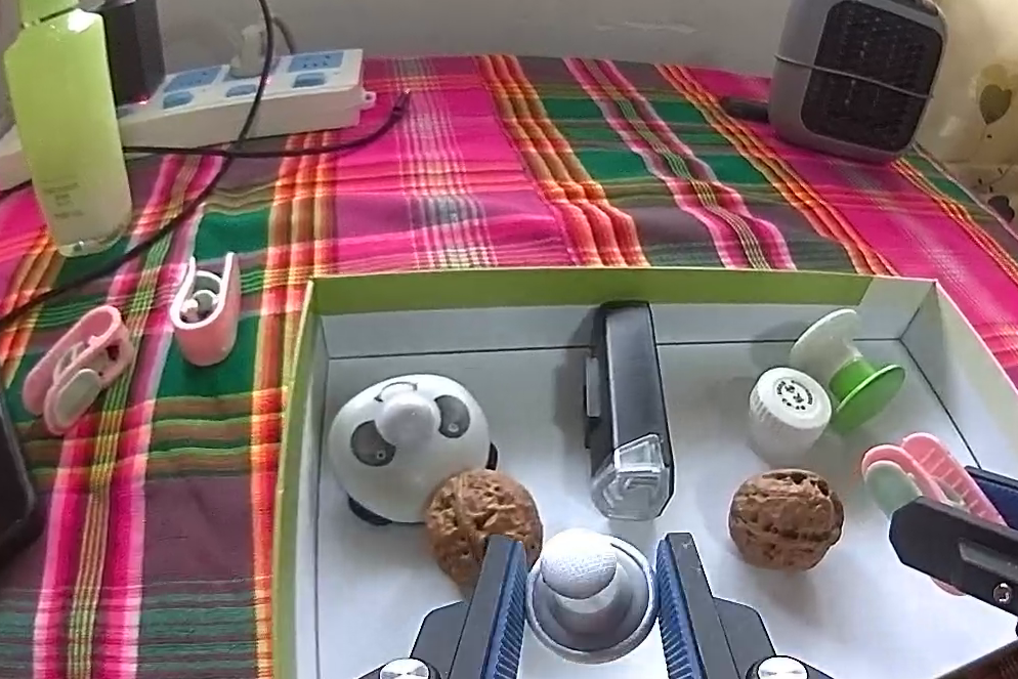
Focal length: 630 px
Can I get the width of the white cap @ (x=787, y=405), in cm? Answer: 2.7
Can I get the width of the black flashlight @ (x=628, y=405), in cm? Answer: 2.2
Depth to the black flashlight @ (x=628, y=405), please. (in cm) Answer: 17.3
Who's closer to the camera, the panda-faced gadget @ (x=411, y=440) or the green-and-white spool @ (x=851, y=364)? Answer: panda-faced gadget
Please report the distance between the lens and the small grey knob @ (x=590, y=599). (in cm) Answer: 10.5
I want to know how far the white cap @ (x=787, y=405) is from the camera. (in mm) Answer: 195
